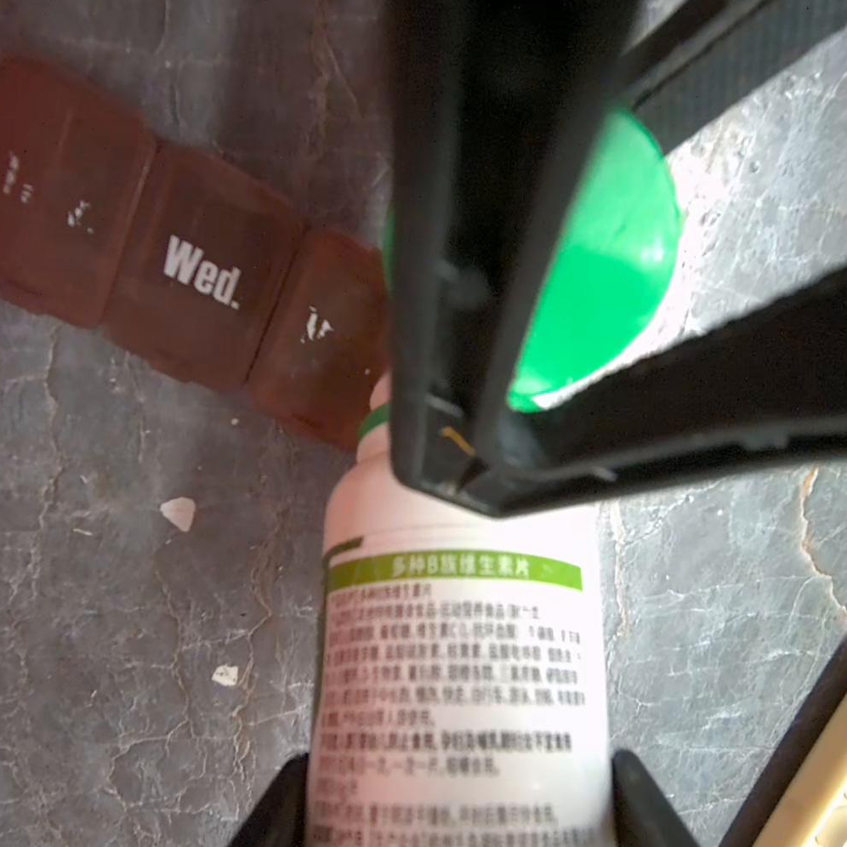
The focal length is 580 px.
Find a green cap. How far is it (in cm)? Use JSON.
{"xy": [603, 293], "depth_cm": 7.9}
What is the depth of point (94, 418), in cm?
14.1
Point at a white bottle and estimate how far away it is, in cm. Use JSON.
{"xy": [461, 843], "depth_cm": 6.9}
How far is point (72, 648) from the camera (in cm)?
15.8
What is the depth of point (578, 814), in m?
0.07
